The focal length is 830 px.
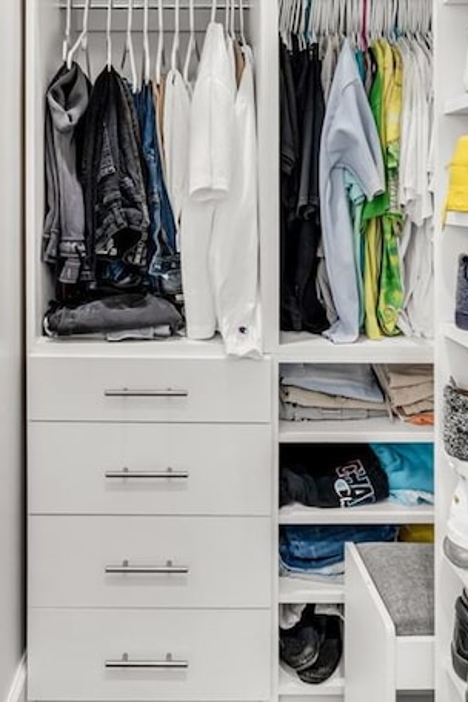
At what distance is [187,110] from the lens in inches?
76.3

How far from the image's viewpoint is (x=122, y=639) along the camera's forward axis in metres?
1.98

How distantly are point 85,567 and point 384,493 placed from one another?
2.33ft

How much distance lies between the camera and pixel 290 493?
2.05 meters

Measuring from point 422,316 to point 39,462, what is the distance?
948 mm

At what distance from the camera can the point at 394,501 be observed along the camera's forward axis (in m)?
2.07

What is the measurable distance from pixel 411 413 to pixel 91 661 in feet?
3.00

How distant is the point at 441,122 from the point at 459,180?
0.14 meters

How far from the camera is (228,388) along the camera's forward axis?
190 cm

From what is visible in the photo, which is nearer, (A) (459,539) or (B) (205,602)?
(A) (459,539)

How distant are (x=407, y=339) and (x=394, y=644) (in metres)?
0.71

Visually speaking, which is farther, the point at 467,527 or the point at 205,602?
the point at 205,602

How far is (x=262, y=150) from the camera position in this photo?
6.02ft

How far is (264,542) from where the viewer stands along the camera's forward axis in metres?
1.95

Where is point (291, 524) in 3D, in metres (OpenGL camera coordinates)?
(0.13, -0.39, -2.05)

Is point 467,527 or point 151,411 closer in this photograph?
point 467,527

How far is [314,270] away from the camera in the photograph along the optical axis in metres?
2.01

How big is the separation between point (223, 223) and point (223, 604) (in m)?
0.84

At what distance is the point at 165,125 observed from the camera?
6.40ft

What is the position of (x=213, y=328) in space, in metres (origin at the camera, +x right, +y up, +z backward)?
(-0.05, 0.06, -1.96)

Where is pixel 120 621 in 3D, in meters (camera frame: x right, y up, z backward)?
(-0.26, -0.59, -1.98)
